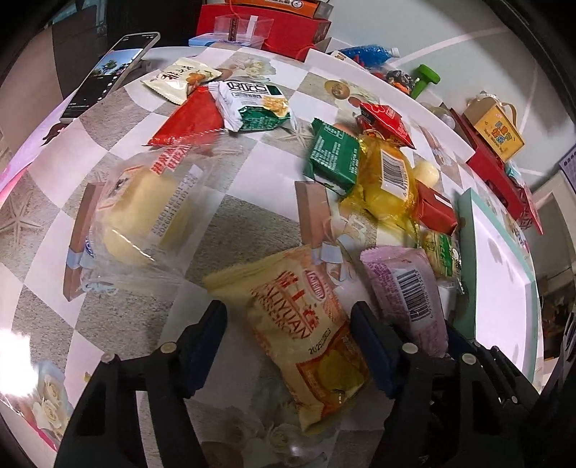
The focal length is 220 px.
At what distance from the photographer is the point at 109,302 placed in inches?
4.05

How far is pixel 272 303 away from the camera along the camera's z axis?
3.85 inches

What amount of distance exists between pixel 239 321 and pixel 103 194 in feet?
0.36

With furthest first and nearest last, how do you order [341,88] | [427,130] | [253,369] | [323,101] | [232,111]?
[427,130]
[341,88]
[323,101]
[232,111]
[253,369]

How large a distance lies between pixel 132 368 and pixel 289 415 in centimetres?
9.4

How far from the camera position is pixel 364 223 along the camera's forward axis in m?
0.18

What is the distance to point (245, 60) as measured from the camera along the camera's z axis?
0.24 meters

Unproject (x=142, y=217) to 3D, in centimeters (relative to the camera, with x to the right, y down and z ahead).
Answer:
(-7.0, -1.4, 9.0)

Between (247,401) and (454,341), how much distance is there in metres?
0.15

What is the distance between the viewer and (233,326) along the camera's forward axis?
0.397 ft

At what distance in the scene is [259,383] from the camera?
4.37 inches

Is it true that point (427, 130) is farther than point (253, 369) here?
Yes

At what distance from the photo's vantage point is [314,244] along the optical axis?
0.16 m

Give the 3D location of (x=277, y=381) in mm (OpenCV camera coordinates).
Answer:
(-6, 79, 115)

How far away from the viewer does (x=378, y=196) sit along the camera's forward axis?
0.15 meters

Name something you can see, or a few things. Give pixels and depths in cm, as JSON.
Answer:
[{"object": "yellow egg-roll packet", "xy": [302, 334], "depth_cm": 9.6}, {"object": "checkered tablecloth", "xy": [251, 223], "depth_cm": 14.9}]

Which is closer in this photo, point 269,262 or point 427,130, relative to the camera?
point 269,262

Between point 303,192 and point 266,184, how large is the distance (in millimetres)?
30
